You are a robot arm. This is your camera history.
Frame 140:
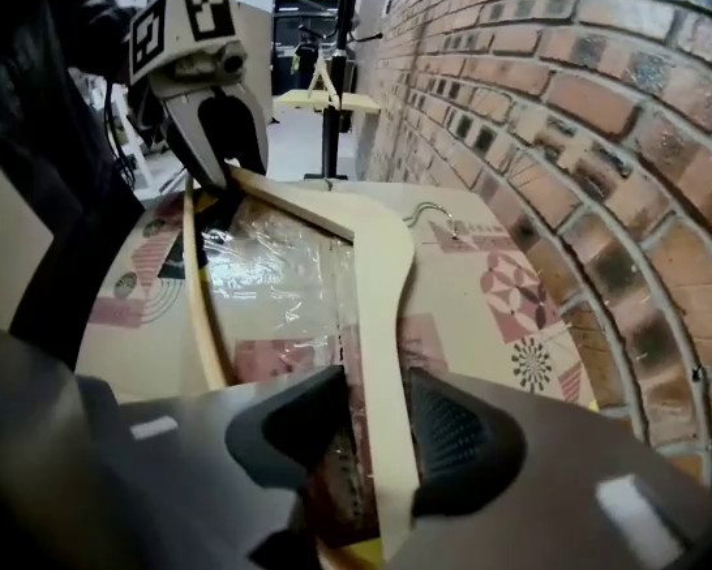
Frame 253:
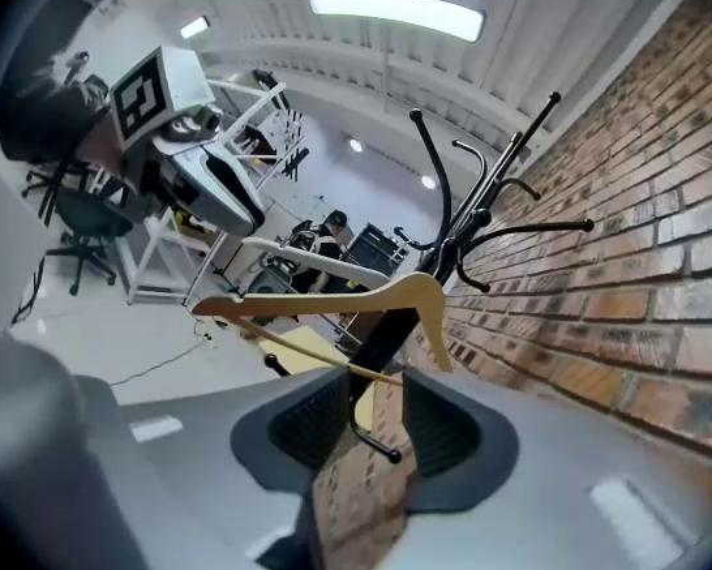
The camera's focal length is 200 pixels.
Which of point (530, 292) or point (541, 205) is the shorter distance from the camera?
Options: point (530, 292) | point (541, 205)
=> point (530, 292)
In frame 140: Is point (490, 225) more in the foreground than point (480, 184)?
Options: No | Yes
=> Yes
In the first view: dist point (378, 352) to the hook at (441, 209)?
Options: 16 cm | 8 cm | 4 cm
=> 16 cm
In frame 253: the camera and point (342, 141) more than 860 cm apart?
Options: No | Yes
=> No
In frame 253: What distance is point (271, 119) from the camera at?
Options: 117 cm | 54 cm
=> 117 cm
